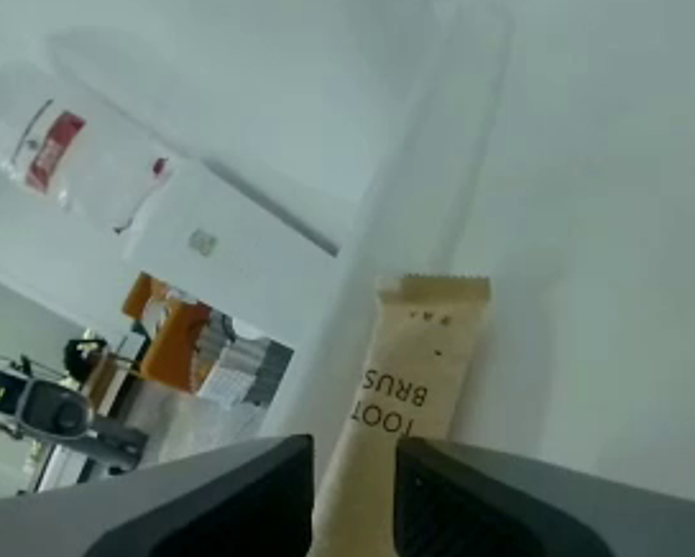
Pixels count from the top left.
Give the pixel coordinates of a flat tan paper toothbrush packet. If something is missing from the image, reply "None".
(410, 366)
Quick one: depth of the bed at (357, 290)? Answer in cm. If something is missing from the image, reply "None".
None
